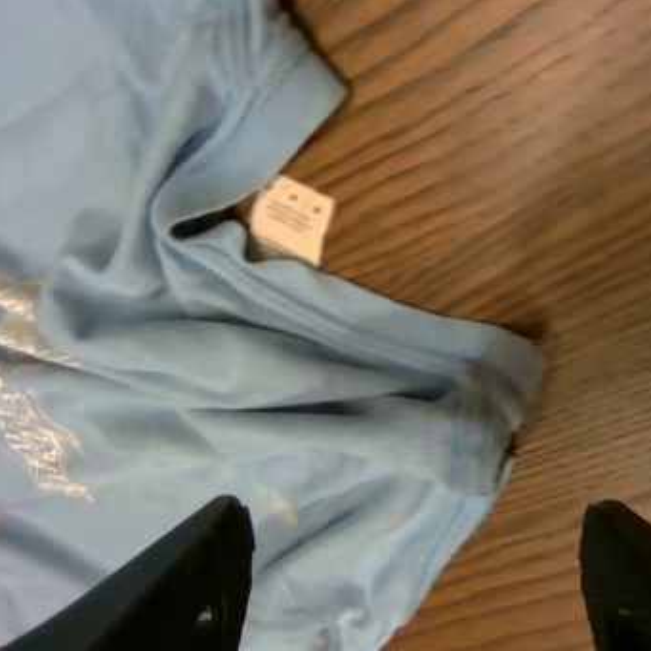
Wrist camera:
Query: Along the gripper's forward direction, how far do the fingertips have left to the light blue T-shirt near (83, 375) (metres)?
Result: The light blue T-shirt near (83, 375): 0.153 metres.
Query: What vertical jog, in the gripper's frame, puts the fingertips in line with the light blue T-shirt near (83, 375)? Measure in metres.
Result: The gripper should go 0.065 metres down.
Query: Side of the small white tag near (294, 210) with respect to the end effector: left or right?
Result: My answer: left.
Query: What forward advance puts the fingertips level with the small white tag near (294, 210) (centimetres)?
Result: Close to 11.6 centimetres.
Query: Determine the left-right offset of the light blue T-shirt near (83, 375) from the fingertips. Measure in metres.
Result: That's 0.142 metres left.
